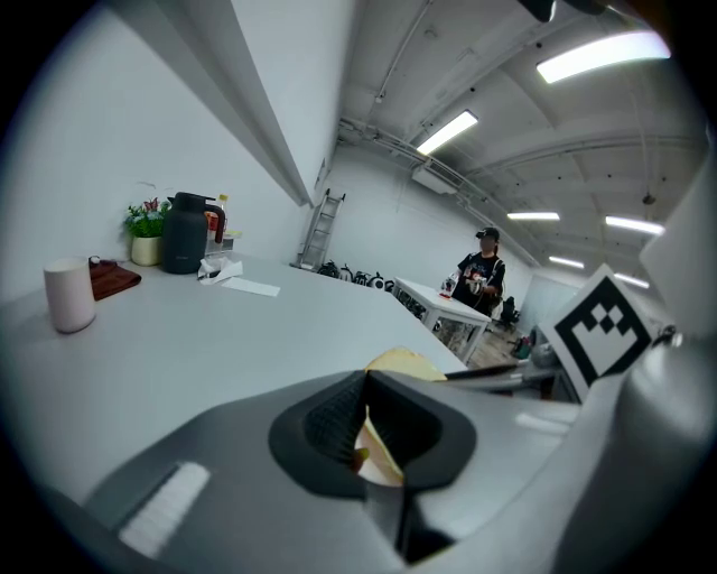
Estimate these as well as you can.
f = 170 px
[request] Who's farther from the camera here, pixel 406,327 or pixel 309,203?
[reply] Pixel 309,203
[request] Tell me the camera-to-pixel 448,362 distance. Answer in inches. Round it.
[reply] About 14 inches
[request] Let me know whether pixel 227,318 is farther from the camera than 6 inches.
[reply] Yes
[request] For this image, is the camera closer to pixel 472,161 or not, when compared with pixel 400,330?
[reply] No
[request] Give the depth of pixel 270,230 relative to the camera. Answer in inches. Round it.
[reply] About 59 inches
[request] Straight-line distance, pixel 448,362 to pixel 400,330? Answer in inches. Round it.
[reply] About 6 inches
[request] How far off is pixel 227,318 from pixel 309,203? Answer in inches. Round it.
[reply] About 111 inches
